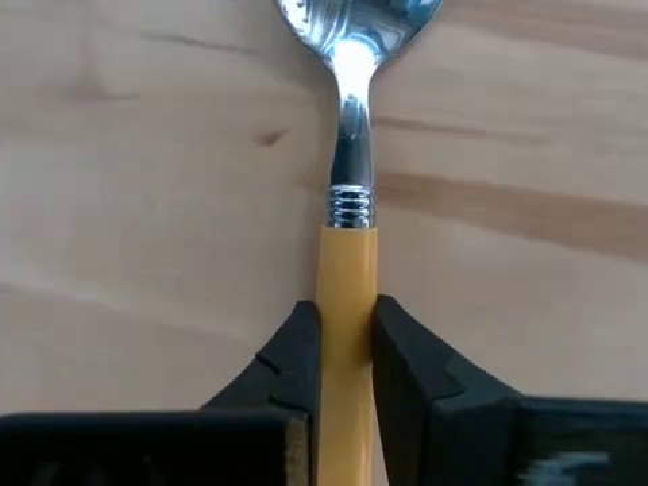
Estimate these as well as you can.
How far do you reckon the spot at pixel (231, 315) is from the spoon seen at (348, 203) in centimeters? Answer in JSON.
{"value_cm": 4.6}
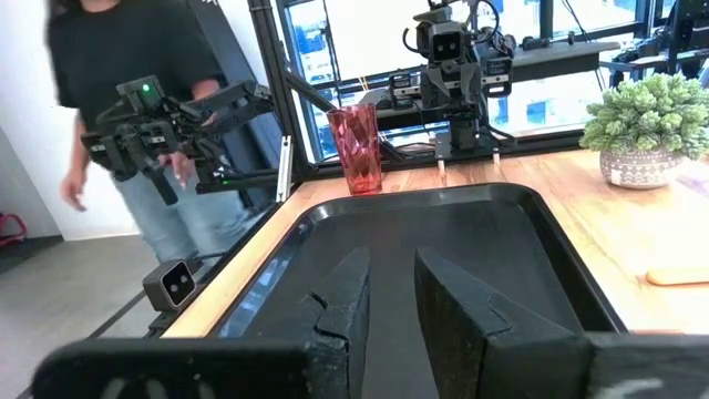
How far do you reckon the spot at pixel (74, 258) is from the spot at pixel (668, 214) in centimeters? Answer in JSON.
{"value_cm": 353.0}
